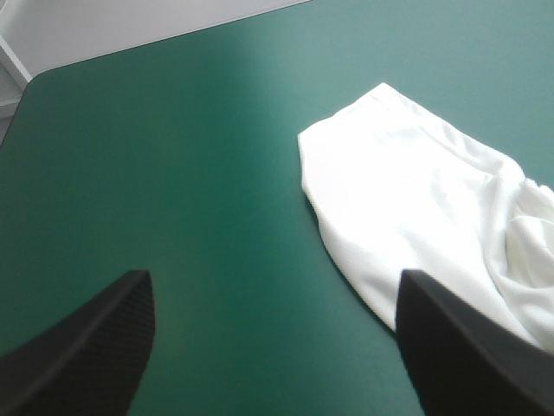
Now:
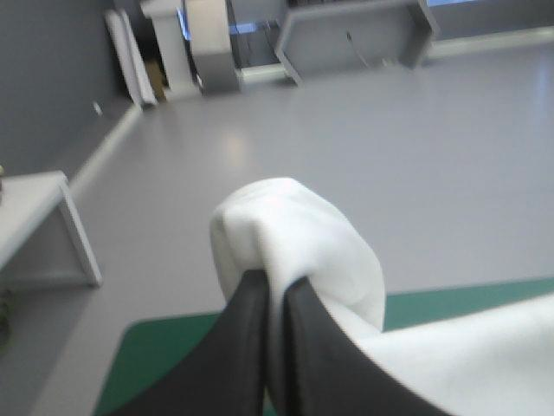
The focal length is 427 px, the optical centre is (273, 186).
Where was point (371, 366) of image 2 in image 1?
on the gripper
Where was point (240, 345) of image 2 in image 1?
on the gripper
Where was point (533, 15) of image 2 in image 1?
out of view
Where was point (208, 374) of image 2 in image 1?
on the gripper
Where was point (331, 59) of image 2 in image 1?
out of view
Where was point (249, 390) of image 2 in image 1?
on the gripper
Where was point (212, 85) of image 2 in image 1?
out of view
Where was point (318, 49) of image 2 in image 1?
out of view
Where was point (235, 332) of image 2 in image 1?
on the gripper
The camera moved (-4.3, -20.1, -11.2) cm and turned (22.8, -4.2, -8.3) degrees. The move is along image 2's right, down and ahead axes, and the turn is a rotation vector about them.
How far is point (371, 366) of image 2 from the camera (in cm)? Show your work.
In image 1: it moves with the camera, so can't triangulate
Depth by eye ≈ 7.3 cm
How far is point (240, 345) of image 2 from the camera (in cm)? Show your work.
In image 1: it moves with the camera, so can't triangulate
Depth by eye ≈ 7.9 cm
